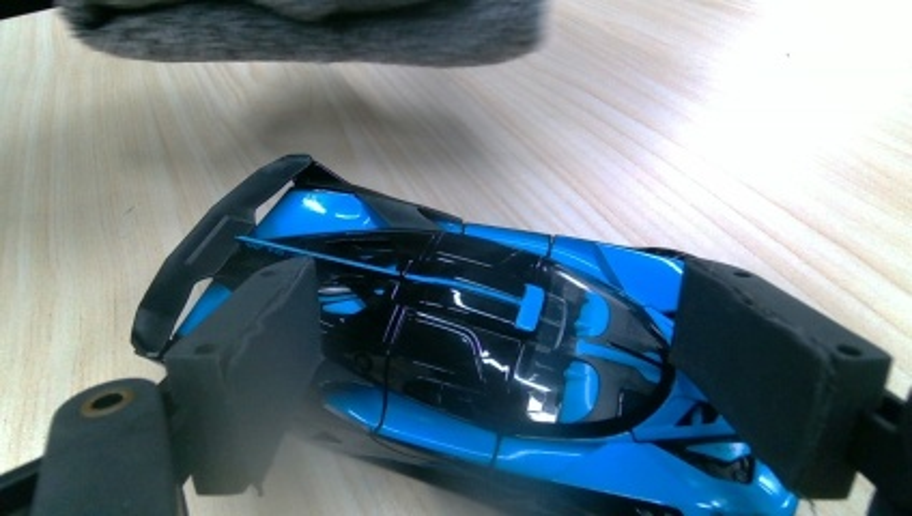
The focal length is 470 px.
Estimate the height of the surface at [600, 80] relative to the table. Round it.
about 0 cm
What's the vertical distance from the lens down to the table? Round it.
about 11 cm
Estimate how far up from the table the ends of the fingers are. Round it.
about 2 cm
